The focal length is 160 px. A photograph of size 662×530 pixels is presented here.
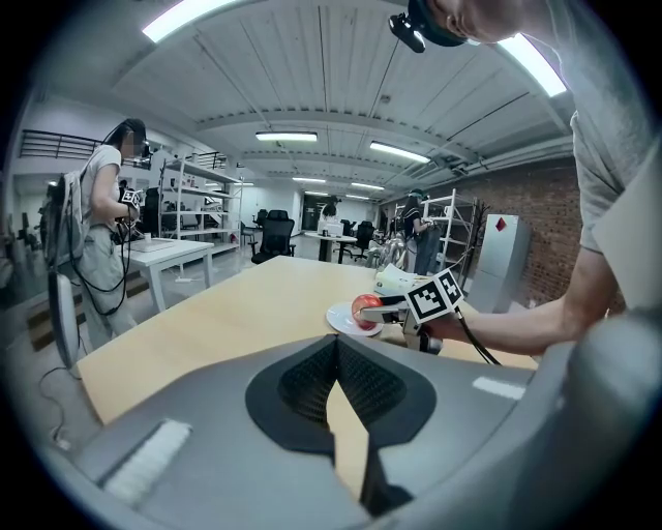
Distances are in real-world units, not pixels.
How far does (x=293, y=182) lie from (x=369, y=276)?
17.313ft

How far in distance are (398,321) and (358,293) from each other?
0.958 feet

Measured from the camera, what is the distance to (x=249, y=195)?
199.42 inches

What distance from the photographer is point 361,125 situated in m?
2.030

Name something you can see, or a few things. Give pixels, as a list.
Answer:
- brick wall (533, 207)

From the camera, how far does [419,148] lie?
8.544 feet

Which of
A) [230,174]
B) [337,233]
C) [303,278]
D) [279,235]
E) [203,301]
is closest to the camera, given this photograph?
[203,301]

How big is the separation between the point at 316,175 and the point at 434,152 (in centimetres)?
367.4

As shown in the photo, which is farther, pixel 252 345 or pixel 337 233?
pixel 337 233

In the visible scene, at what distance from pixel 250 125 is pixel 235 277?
3.569 metres

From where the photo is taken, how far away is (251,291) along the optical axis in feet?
1.570

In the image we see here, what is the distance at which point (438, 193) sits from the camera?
370.7 centimetres

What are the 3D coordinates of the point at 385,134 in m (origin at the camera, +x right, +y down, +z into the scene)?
(1.012, -2.428, 2.395)

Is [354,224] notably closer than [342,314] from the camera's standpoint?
No

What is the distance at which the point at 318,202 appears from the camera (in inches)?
204.55

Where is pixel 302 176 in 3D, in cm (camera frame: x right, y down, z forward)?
(-101.3, -293.5, 494.0)

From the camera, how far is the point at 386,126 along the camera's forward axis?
2.019m

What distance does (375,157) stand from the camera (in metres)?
3.576
